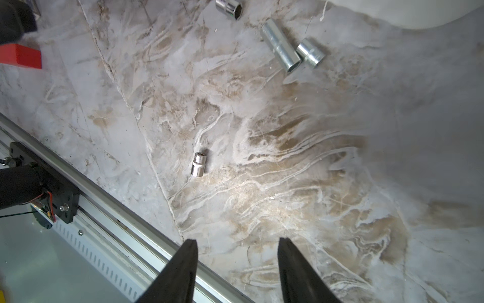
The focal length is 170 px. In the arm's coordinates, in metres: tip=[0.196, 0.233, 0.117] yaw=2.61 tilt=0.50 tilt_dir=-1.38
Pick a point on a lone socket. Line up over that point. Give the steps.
Lone socket: pixel (199, 164)
Where the gripper would land: (271, 189)
Offset right in the picture ≈ -0.084 m
Offset up in the picture ≈ 0.025 m
Picture right, in the arm's axes = (cos(yaw), sin(yaw)) = (cos(2.61), sin(2.61)) = (-0.862, 0.507)
Picture up, in the arm's axes = (-sin(yaw), cos(yaw)) = (-0.507, -0.862)
Move = offset right × picture right + offset up × picture up = -0.084 × (-0.862, 0.507) + 0.025 × (-0.507, -0.862) = (0.060, -0.064) m
Target = tip + move = (0.196, 0.233) + (0.060, -0.064) = (0.256, 0.169) m
Length of the move = √(0.060² + (-0.064)²) = 0.088 m
Lined up before moving (within 0.02 m)? 0.088 ≥ 0.02, so no
